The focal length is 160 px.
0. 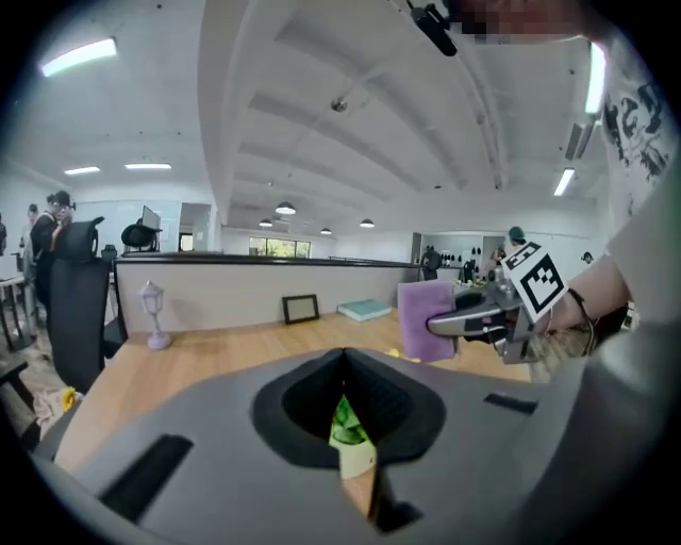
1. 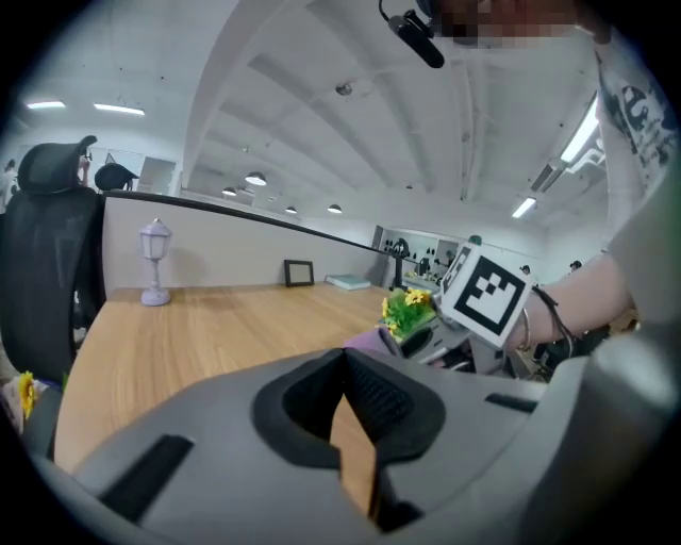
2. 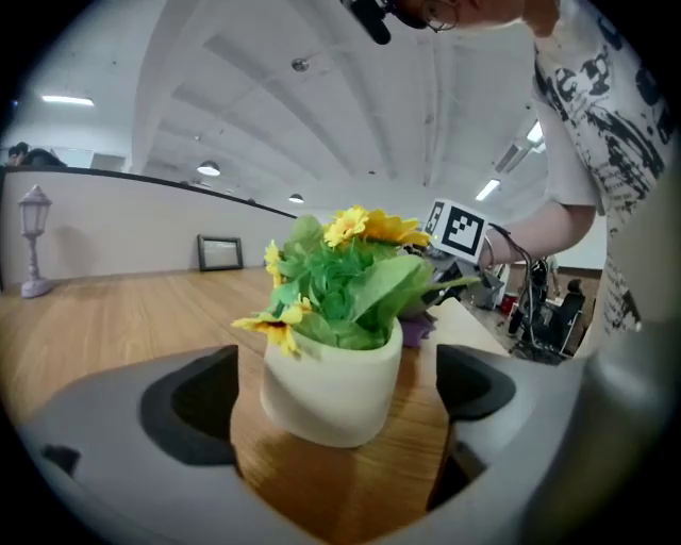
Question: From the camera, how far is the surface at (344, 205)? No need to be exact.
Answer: Estimated at 5.7 m.

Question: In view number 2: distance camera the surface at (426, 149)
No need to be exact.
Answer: Estimated at 2.9 m.

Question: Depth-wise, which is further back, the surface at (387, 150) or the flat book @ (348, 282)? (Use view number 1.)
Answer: The surface at (387, 150) is further.

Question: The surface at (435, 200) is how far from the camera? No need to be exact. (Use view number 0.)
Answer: Depth: 4.8 m.

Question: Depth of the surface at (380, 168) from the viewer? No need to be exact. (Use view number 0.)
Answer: The surface at (380, 168) sits about 4.0 m away.

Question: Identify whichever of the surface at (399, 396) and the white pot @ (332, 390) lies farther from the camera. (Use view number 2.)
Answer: Looks like the surface at (399, 396).

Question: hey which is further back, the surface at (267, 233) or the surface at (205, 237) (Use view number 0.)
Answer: The surface at (267, 233) is farther.

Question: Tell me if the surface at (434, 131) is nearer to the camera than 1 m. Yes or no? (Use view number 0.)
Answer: No

